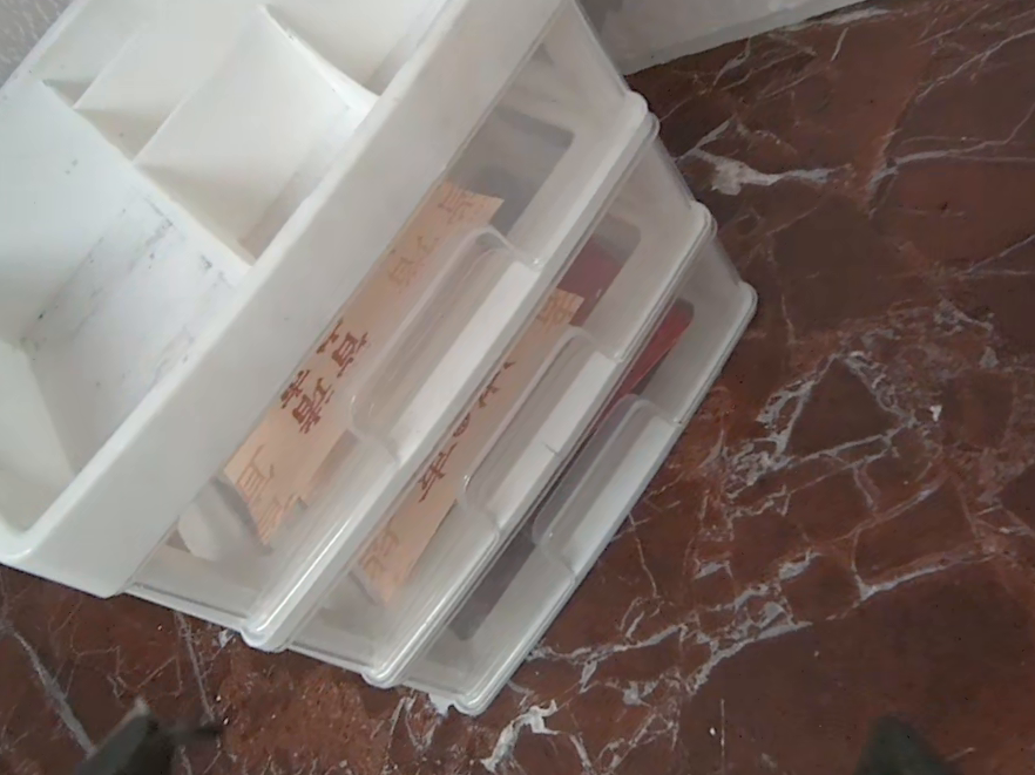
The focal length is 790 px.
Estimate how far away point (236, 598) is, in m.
0.261
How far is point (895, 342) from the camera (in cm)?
35.0
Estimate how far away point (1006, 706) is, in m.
0.271
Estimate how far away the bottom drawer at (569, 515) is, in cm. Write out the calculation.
Physical span ≈ 22.9 cm
Edges: (439, 700), (738, 276)
Apparent span = √((738 - 439)² + (700 - 276)²) = 519 px
Depth = focal length × physical span / apparent span = 790 × 22.9 / 519 = 34.9 cm
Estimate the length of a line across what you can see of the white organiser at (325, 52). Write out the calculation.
Physical span ≈ 30.9 cm
Edges: (37, 45), (616, 521)
Apparent span = √((616 - 37)² + (521 - 45)²) = 750 px
